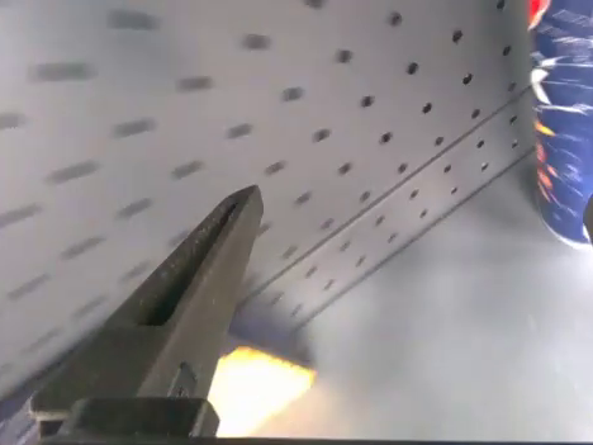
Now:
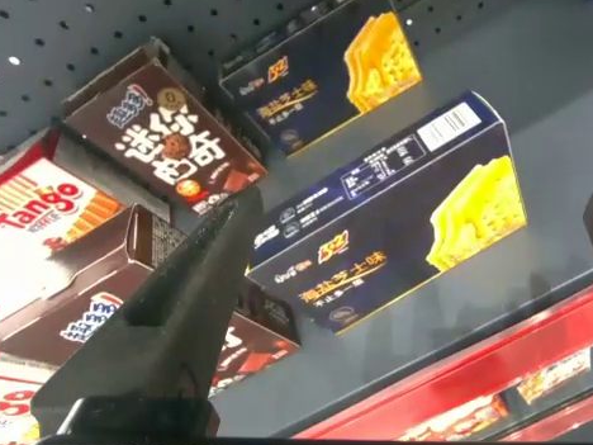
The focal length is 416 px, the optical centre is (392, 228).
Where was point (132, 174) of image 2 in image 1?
out of view
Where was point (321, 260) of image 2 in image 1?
out of view
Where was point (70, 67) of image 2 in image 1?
out of view
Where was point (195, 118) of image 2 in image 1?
out of view
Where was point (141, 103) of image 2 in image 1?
out of view
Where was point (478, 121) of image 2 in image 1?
out of view
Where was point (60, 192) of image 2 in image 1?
out of view
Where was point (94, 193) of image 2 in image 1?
out of view
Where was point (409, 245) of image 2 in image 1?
out of view
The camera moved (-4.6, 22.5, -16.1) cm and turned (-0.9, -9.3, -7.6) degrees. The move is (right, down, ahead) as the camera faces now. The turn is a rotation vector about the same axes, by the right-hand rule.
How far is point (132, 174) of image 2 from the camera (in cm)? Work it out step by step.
Match in image 1: out of view, so can't triangulate
Depth ≈ 41.7 cm
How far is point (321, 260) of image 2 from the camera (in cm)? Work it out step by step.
Match in image 1: out of view, so can't triangulate
Depth ≈ 24.0 cm
